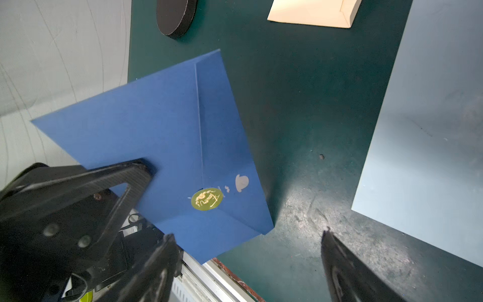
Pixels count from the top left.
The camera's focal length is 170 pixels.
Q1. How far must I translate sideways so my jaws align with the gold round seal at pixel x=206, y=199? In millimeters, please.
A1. Left 41mm

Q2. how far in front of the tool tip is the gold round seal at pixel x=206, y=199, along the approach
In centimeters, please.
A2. 7.3cm

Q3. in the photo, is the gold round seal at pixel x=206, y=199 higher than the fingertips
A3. Yes

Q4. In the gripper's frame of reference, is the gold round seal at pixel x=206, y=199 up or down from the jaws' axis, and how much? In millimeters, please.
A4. Down 36mm

